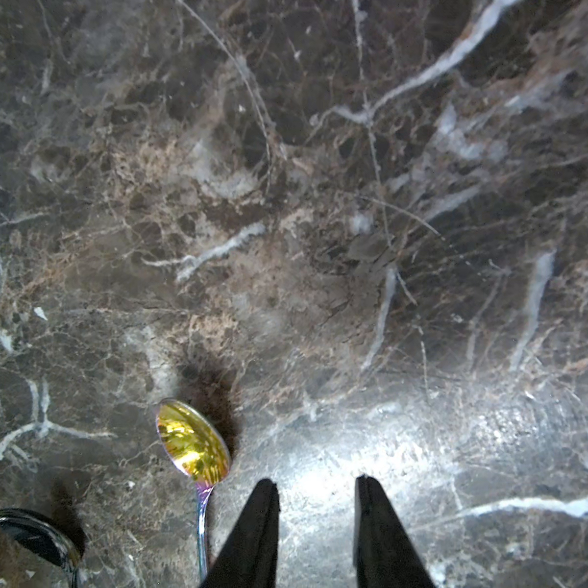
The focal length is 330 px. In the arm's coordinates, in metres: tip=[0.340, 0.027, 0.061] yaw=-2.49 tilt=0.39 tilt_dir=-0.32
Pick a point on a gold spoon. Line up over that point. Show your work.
Gold spoon: pixel (195, 446)
Going straight down, the gripper lands at: (341, 409)
Error right in the picture: about -0.063 m
Error up in the picture: about -0.017 m
Picture right, in the arm's axes = (cos(yaw), sin(yaw)) = (cos(-2.49), sin(-2.49)) = (-0.795, -0.606)
Picture up, in the arm's axes = (-sin(yaw), cos(yaw)) = (0.606, -0.795)
Move = error right * picture right + error up * picture up = -0.063 * (-0.795, -0.606) + (-0.017) * (0.606, -0.795) = (0.040, 0.052) m
New position = tip + move = (0.340, 0.027) + (0.040, 0.052) = (0.380, 0.079) m
Length of the move = sqrt(0.040^2 + 0.052^2) = 0.066 m
Lined up to begin with (within 0.02 m)? 0.066 >= 0.02, so no
